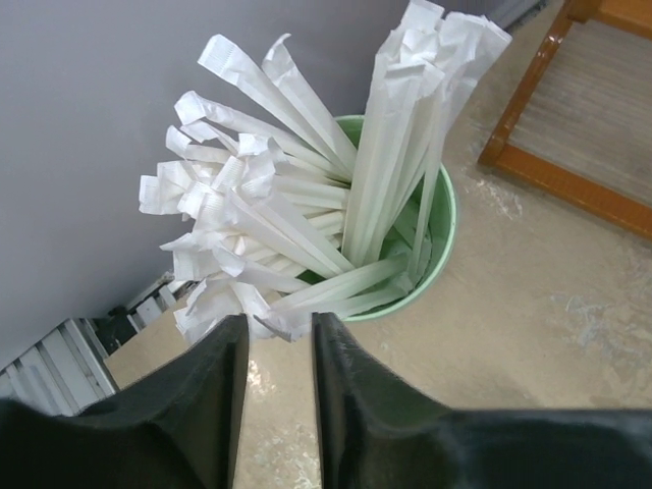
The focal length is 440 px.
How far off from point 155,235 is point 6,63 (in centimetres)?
21.3

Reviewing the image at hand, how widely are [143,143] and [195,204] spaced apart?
0.13m

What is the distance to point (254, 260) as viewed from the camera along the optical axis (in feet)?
0.60

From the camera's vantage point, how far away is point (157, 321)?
0.40 metres

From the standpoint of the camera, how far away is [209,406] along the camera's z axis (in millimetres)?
80

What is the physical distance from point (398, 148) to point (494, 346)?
22.2 cm

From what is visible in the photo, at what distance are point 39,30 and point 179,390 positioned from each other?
0.17 meters

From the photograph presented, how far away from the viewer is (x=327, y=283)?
23.0 centimetres

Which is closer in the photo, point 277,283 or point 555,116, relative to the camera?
point 277,283

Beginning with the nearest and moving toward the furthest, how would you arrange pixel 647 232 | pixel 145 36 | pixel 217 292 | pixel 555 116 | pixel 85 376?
pixel 217 292
pixel 145 36
pixel 647 232
pixel 555 116
pixel 85 376

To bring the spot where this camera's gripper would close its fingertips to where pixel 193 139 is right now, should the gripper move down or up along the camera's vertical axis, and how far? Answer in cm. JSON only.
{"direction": "up", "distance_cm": 6.7}

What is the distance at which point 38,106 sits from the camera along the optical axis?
19.3cm

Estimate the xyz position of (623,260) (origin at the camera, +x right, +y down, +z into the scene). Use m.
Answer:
(0.227, 0.012, 0.343)

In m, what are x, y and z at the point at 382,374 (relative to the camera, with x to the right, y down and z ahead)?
(0.012, 0.028, 0.093)

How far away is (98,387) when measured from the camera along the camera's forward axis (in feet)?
1.30

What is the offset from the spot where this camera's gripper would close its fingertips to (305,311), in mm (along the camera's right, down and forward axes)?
(5, 5, 58)

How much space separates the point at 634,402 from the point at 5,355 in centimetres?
52.7

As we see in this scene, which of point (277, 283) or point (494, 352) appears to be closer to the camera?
point (277, 283)

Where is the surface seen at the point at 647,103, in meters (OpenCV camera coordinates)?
(0.249, -0.109, 0.349)

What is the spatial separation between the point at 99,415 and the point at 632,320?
38.2 cm

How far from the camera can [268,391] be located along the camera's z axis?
37.5cm

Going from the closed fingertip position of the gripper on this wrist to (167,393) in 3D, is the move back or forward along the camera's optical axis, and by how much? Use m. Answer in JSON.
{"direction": "back", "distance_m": 0.070}

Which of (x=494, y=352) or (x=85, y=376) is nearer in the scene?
(x=494, y=352)

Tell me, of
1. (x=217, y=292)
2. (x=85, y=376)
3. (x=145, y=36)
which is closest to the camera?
(x=217, y=292)

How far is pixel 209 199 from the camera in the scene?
0.16 m

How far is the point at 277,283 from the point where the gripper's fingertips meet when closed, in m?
0.05

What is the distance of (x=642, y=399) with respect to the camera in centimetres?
33.1
